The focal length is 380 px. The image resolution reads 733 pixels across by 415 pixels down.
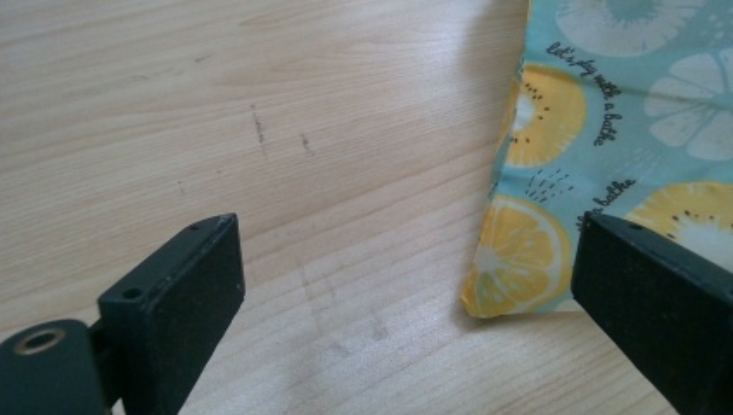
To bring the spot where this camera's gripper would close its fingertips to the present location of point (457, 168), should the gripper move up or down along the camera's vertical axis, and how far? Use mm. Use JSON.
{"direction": "up", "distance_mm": 26}

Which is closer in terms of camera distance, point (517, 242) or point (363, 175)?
point (517, 242)

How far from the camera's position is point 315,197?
176 mm

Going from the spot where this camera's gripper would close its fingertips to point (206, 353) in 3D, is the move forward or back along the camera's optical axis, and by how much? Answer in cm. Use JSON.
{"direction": "back", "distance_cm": 3.4}

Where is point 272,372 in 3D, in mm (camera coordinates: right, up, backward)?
(-35, -60, -136)

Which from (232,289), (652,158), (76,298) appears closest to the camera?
(232,289)

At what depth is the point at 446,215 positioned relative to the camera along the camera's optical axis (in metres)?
0.17

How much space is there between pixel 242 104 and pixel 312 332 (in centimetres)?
13.4

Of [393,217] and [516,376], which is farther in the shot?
[393,217]

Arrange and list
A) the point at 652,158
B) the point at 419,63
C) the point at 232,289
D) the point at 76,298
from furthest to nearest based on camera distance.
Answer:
the point at 419,63
the point at 76,298
the point at 652,158
the point at 232,289

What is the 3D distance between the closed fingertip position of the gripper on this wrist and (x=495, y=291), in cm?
4.5

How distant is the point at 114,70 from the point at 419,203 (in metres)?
0.20

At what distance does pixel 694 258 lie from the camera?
69 millimetres

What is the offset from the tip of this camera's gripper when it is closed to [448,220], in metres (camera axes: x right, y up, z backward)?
(0.027, 0.002, -0.054)

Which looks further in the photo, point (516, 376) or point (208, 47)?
point (208, 47)

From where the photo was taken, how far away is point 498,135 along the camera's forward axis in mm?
189

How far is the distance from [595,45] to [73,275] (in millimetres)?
234

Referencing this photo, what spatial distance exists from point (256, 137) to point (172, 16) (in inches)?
5.39

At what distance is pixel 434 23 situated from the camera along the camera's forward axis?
0.24 metres

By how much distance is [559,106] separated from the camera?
0.15 meters

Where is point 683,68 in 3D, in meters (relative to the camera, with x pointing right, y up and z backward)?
(0.109, 0.048, -0.128)

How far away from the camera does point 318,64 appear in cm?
22.6

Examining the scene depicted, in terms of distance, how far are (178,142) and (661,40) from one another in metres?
0.22

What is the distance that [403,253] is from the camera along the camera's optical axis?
0.523 ft

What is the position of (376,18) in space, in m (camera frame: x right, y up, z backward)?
(0.006, 0.126, -0.249)

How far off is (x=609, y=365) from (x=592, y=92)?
0.332 feet

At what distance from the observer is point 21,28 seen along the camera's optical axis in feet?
0.83
